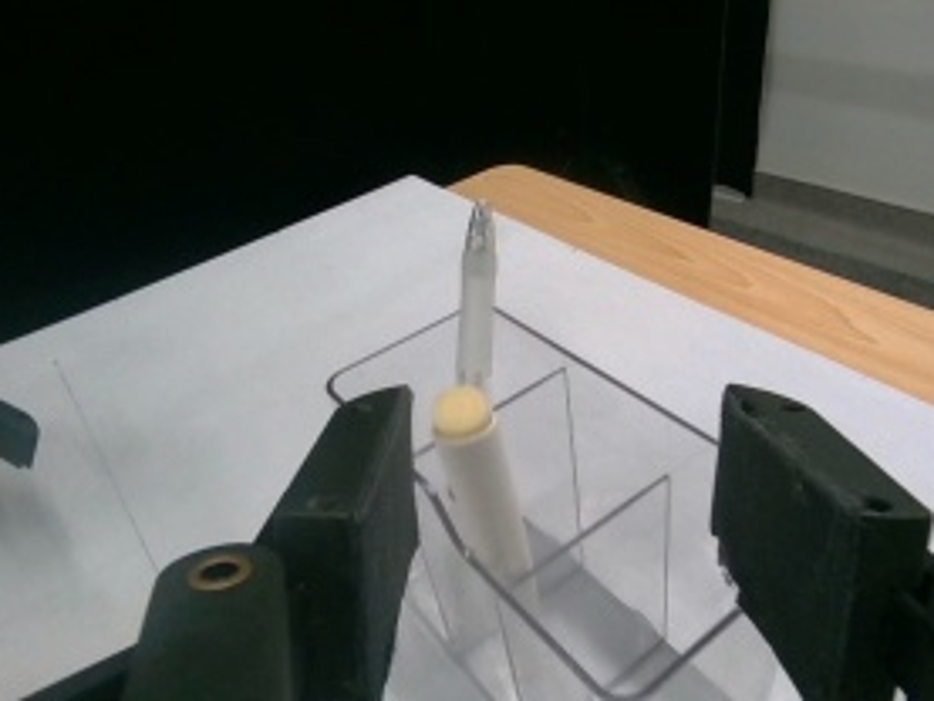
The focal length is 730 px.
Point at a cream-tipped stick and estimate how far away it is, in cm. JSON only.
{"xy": [463, 422], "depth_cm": 13.0}
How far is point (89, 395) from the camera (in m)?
0.412
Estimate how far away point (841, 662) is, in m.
0.076
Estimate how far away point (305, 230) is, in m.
0.541
